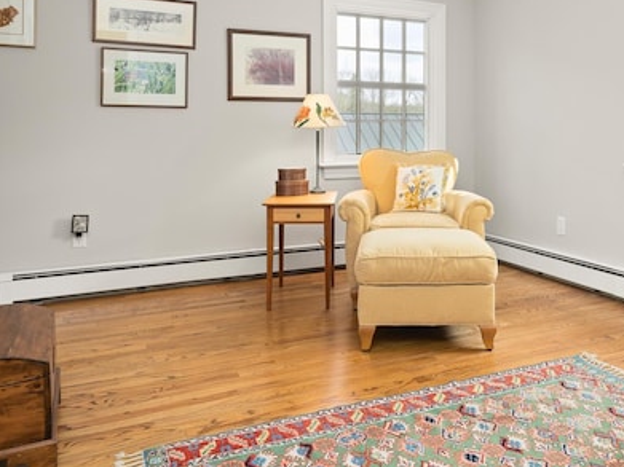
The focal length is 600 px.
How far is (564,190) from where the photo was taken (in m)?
4.01

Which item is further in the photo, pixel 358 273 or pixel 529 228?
pixel 529 228

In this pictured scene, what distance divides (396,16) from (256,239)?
6.78ft

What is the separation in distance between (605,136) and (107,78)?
318cm

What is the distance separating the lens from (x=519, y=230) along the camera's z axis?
4.49 metres

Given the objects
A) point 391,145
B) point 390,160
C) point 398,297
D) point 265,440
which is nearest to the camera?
point 265,440

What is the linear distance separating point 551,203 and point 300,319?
2026 mm

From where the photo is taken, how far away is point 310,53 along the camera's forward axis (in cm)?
434

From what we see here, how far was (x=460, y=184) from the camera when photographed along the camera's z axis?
492cm

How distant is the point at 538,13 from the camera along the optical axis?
13.4ft

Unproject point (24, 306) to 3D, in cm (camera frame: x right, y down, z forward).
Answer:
(-110, 28, 251)

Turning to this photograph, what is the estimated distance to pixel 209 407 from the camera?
2388 millimetres

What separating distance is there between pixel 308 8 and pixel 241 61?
647 mm

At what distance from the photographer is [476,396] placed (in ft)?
7.70

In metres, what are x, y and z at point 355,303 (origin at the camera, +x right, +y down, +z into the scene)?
(0.26, 0.41, 3.60)

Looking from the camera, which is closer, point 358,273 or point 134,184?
point 358,273

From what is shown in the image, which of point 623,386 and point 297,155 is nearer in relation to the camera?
point 623,386

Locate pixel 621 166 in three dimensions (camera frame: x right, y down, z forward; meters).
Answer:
(1.91, -0.41, 3.53)

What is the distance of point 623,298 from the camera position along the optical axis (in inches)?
140

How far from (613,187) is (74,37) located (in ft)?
11.4

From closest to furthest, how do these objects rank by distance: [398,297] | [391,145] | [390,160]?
[398,297] < [390,160] < [391,145]

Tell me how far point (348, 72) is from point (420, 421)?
10.1 ft

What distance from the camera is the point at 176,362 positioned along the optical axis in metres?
2.87
